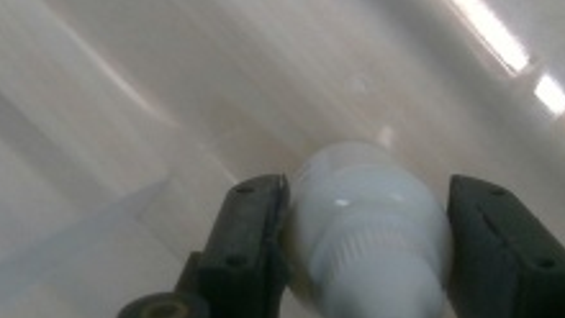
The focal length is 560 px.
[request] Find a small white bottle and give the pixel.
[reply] [368, 252]
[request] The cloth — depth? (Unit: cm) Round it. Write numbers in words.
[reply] not in the image
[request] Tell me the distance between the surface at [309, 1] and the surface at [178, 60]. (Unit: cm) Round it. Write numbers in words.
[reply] four centimetres
